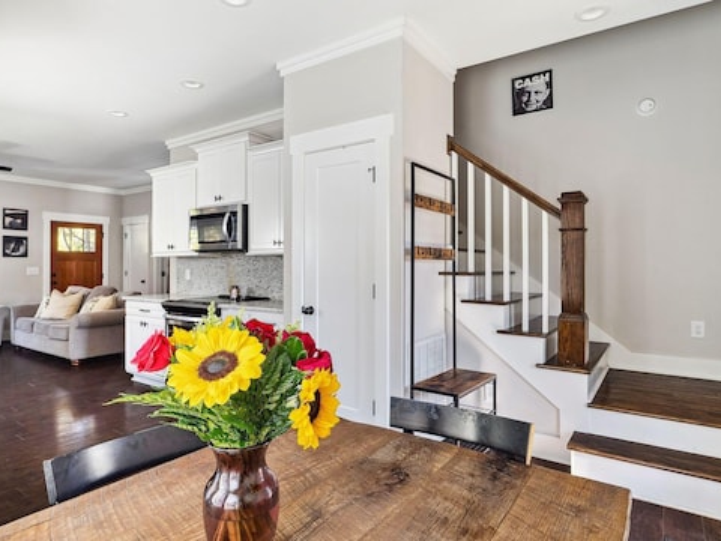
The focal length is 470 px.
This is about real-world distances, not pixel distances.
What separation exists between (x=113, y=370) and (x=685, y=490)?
18.1ft

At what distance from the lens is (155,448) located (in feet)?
4.33

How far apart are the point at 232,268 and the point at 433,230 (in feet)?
9.06

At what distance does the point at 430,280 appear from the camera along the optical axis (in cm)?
316

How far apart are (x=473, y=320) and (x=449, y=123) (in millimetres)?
1453

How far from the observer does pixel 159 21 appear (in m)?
2.74

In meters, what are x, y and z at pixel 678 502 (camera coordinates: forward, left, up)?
(2.37, -1.56, -1.15)

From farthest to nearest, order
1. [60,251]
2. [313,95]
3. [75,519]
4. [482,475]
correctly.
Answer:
[60,251] > [313,95] > [482,475] > [75,519]

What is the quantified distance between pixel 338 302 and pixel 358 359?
388 millimetres

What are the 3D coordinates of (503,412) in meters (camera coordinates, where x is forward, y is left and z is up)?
(3.25, -0.98, -0.97)

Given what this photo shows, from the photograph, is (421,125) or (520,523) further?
(421,125)

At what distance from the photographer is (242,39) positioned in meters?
2.96

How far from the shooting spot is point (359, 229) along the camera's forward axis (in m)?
2.96

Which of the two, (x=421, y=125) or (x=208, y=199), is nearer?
(x=421, y=125)

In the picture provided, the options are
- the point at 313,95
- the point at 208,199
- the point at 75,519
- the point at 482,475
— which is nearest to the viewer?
the point at 75,519

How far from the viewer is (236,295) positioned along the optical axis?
4750 millimetres

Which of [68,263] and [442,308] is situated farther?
[68,263]

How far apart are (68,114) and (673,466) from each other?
5.43m

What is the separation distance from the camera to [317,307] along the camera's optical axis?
3.15 metres

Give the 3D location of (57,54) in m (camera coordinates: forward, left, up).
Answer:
(3.16, 2.10, 1.49)

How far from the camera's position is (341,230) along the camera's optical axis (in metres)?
3.05

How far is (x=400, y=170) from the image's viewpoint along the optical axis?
2.83m

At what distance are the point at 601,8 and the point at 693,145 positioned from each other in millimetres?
1298
